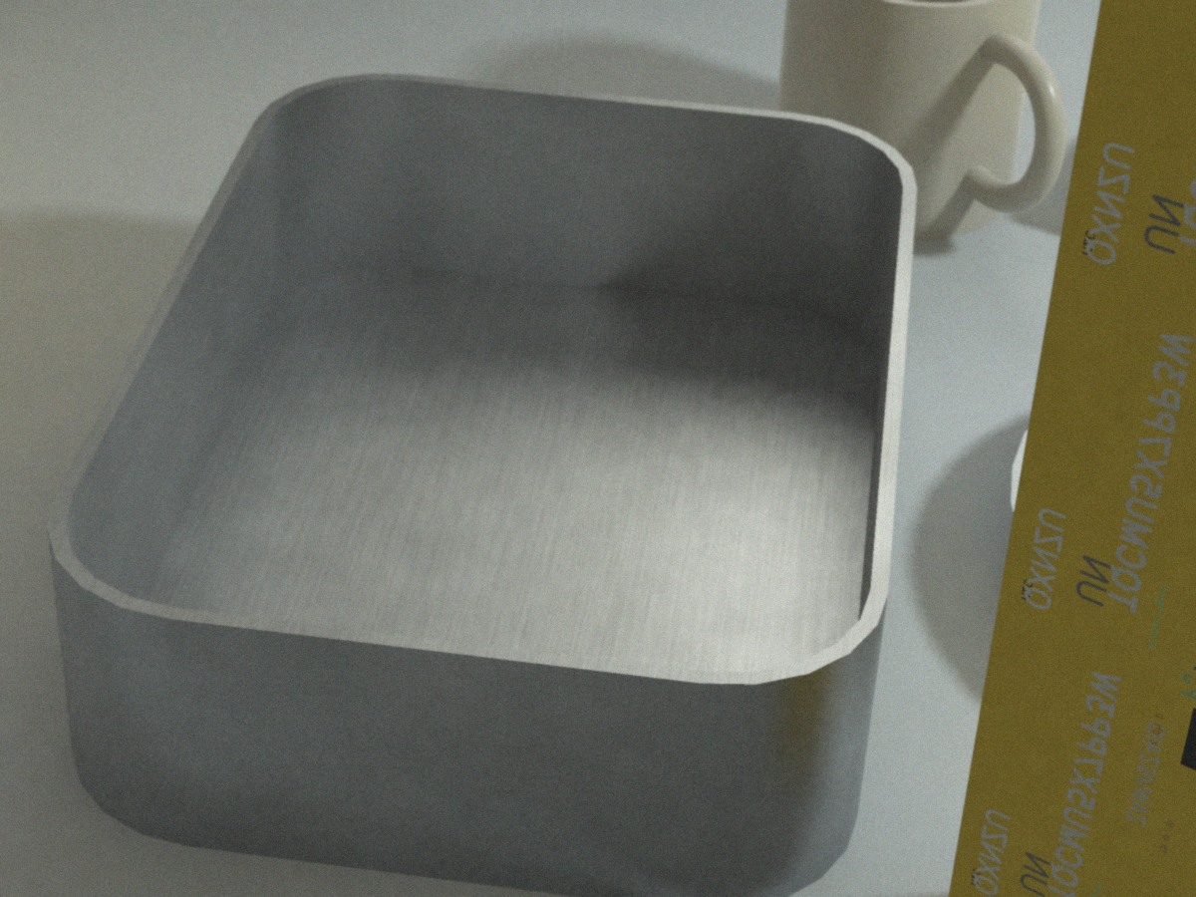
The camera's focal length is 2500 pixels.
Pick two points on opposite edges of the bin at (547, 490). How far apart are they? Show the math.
Physical span ≈ 19.6 cm
Endpoints: (83, 444), (892, 525)
Apparent span = √((892 - 83)² + (525 - 444)²) = 813 px
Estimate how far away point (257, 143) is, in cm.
73.0
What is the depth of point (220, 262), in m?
0.703
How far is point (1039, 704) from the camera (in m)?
0.493
